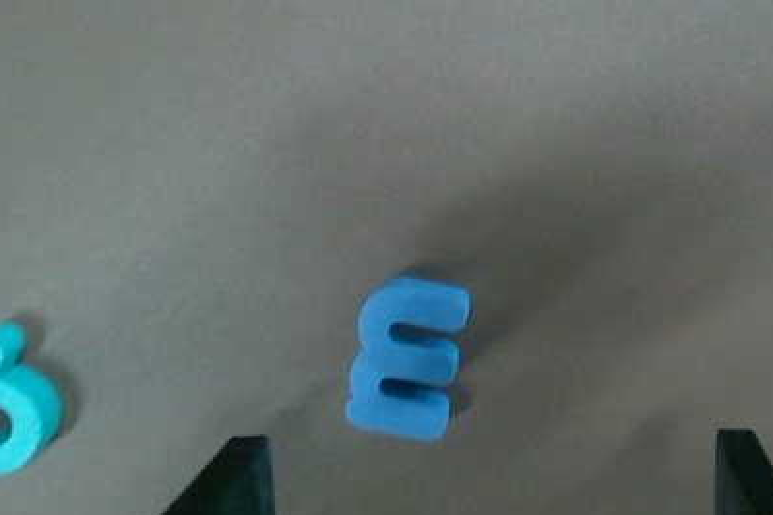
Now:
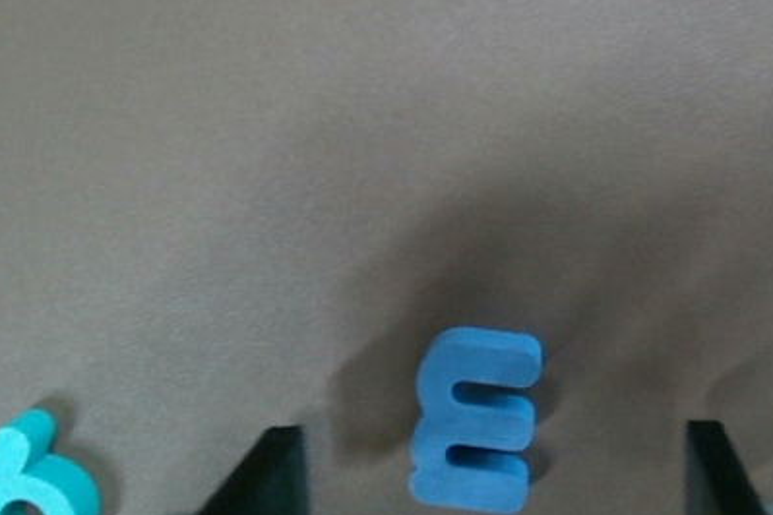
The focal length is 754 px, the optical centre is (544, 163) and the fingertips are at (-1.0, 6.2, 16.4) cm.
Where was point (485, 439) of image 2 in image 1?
[414, 375]
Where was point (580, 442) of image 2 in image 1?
[497, 383]
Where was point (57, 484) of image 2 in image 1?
[24, 392]
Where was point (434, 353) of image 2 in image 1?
[376, 297]
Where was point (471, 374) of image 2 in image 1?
[407, 317]
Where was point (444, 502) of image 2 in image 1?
[374, 427]
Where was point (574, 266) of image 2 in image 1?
[503, 232]
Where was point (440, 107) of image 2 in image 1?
[400, 85]
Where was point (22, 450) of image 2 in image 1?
out of view
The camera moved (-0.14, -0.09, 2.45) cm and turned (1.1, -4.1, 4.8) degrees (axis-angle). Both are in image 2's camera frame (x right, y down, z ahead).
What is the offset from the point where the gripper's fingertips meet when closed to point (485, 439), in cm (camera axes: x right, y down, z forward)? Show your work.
In image 1: (414, 375)
Lens distortion: small
Corrected for the turn = (414, 375) rotated by (-1.1, 4.1, -4.8) degrees = (487, 397)
Parallax in y = 397 - 439 = -42 px
Pixels from centre = 397 - 163 = 234 px
Depth = (focal length × move down - pixels from centre × move ahead) / parallax = (754 × (-0.09) - 234 × 2.45) / (-42) = (-67.86 - 573.3) / (-42) = -641.16 / (-42) = 15.3 cm
Right of the camera = (x - centre x) × depth / focal length = (485 - 544) × 15.3 / 754 = -1.2 cm
Down from the camera = (y - centre y) × depth / focal length = (439 - 163) × 15.3 / 754 = 5.6 cm
Offset = (right, down, depth) - fingertips = (-1.2, 5.6, 15.3) - (-1.0, 6.2, 16.4) = (-0.2, -0.6, -1.1) cm
Between the fingers? yes
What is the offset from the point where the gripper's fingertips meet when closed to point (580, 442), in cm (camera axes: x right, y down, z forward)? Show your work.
In image 1: (497, 383)
Lens distortion: small
Corrected for the turn = (497, 383) rotated by (-1.1, 4.1, -4.8) degrees = (570, 399)
Parallax in y = 399 - 442 = -43 px
Pixels from centre = 399 - 163 = 236 px
Depth = (focal length × move down - pixels from centre × move ahead) / parallax = (754 × (-0.09) - 236 × 2.45) / (-43) = (-67.86 - 578.2) / (-43) = -646.06 / (-43) = 15.0 cm
Right of the camera = (x - centre x) × depth / focal length = (580 - 544) × 15.0 / 754 = 0.7 cm
Down from the camera = (y - centre y) × depth / focal length = (442 - 163) × 15.0 / 754 = 5.6 cm
Offset = (right, down, depth) - fingertips = (0.7, 5.6, 15.0) - (-1.0, 6.2, 16.4) = (1.7, -0.6, -1.4) cm
Between the fingers? yes
